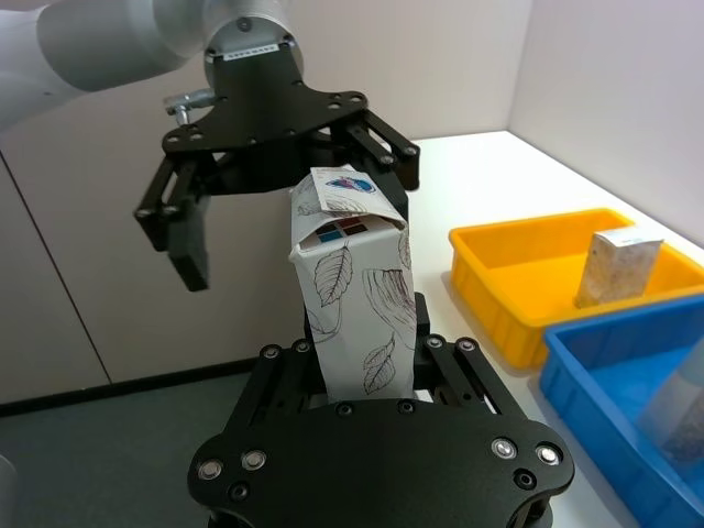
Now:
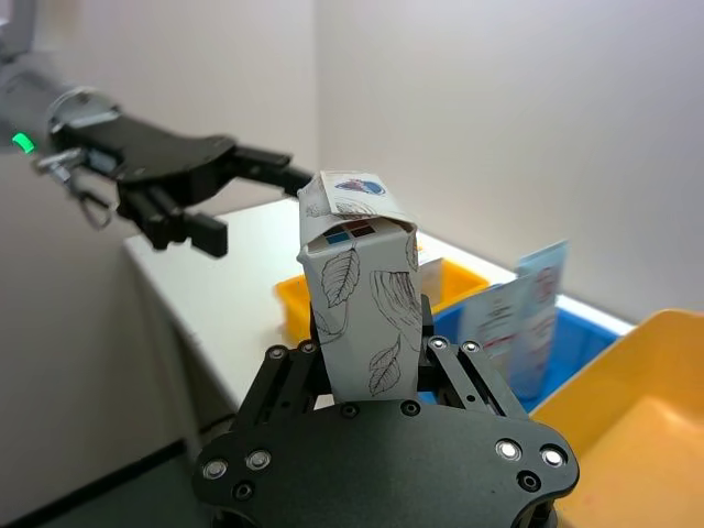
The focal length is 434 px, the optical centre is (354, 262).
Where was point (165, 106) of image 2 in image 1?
[363, 20]
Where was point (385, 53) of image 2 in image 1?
out of view
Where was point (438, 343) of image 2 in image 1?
on the gripper
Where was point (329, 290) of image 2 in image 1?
moved
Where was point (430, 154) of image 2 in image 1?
[671, 98]
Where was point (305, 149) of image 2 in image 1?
[501, 79]
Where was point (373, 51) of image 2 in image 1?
out of view
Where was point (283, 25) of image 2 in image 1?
out of view
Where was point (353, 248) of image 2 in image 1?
moved
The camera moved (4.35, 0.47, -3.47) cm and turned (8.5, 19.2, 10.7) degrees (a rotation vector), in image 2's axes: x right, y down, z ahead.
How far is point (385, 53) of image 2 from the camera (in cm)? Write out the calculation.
In image 1: out of view, so can't triangulate
Depth ≈ 80.4 cm
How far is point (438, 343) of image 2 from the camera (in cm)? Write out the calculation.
In image 1: it moves with the camera, so can't triangulate
Depth ≈ 15.8 cm
